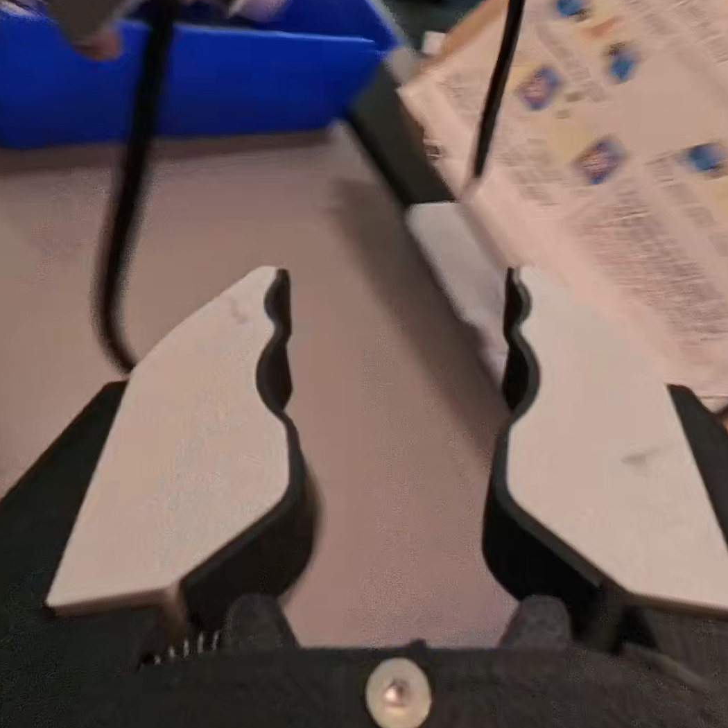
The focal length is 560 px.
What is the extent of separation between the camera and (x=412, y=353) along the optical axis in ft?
1.373

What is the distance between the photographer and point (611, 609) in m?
0.065

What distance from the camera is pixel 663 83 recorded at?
314mm

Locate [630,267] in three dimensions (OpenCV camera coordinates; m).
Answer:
(0.164, -0.061, 0.329)

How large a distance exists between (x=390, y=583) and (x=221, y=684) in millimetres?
293

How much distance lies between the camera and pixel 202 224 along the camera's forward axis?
1.259 ft

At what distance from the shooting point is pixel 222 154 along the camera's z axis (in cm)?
42.0

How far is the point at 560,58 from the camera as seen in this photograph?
1.107 ft

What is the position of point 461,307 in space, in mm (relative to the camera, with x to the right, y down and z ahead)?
(82, -51, 458)

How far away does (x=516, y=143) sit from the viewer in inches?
13.82

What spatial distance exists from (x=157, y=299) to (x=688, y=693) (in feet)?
1.105

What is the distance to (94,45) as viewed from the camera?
0.146 metres

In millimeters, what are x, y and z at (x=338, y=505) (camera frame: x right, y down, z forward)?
(-14, 79, 339)

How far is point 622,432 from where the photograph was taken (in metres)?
0.082
